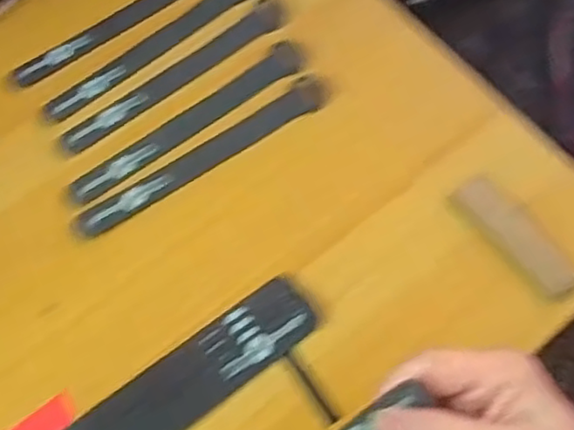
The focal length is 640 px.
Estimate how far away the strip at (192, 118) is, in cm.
45.0
